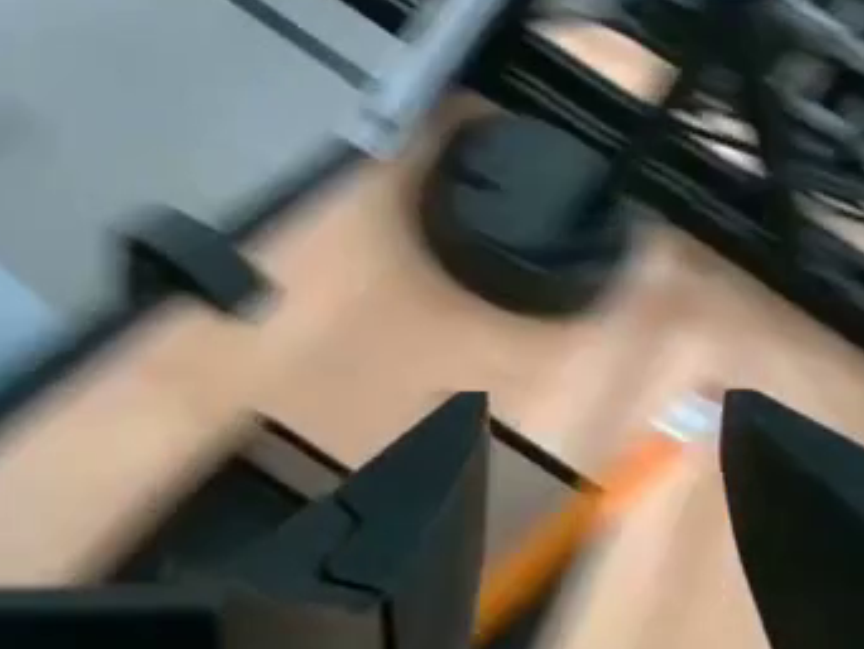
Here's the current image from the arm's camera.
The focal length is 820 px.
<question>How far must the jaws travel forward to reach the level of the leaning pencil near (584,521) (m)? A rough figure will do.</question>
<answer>0.09 meters</answer>
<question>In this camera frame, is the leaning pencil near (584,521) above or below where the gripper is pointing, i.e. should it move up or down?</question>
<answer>down</answer>
